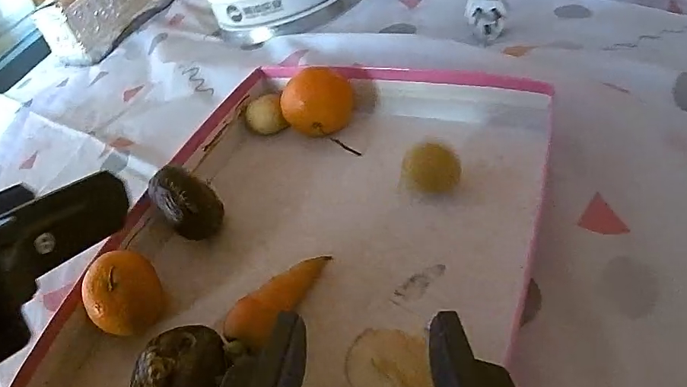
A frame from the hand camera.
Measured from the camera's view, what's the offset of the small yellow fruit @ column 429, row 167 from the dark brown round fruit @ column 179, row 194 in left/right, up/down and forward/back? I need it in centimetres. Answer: right by 12.0 centimetres, then up by 1.2 centimetres, then back by 0.6 centimetres
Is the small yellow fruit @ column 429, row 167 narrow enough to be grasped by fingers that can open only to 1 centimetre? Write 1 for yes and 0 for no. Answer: 0
